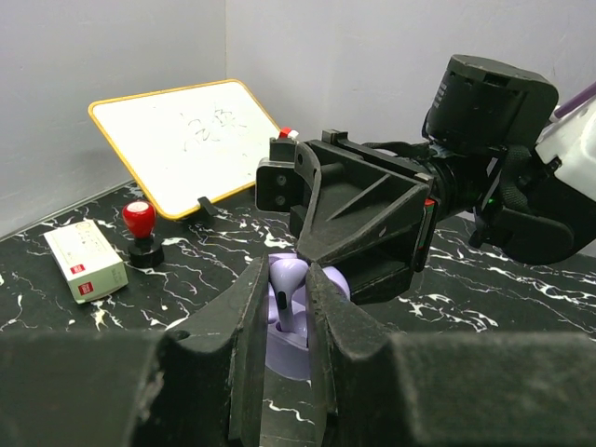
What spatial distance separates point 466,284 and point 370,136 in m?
0.323

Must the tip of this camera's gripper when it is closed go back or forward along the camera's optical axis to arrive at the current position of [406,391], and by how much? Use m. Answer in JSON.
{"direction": "back", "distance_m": 0.110}

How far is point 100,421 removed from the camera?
0.034 metres

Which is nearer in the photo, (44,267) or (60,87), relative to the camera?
(44,267)

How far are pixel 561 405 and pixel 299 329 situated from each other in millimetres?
130

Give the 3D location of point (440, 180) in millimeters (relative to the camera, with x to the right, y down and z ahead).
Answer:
(104, -32, 252)

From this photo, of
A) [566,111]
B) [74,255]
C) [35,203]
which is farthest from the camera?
[35,203]

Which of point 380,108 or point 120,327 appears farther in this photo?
point 380,108

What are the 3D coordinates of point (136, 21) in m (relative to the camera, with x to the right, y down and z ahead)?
(-0.243, -0.320, 0.567)

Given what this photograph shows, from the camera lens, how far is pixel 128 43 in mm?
570

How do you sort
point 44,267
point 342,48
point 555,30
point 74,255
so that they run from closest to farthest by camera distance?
point 74,255, point 44,267, point 555,30, point 342,48

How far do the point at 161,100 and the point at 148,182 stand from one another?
0.163 metres

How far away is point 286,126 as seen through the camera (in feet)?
2.464

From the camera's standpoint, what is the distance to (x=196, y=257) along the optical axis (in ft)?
1.533

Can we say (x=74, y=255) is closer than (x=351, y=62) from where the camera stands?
Yes

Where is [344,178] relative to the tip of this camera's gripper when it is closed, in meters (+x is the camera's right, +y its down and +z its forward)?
(0.035, -0.049, 0.082)

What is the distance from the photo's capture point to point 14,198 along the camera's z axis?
0.500 meters

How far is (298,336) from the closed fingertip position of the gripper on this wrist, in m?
0.029

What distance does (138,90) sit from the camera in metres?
0.617

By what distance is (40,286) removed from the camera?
0.406 m

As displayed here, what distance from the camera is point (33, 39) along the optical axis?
1.501ft

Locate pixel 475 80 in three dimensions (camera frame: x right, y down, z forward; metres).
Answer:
(0.117, -0.092, 0.230)

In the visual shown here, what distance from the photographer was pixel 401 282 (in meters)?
0.216

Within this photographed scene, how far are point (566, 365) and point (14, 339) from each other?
51 millimetres

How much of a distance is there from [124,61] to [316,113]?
0.341 metres

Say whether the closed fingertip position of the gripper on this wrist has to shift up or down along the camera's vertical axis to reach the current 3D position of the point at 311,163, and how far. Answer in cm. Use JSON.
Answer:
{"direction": "up", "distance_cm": 5.8}

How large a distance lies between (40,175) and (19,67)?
0.145 meters
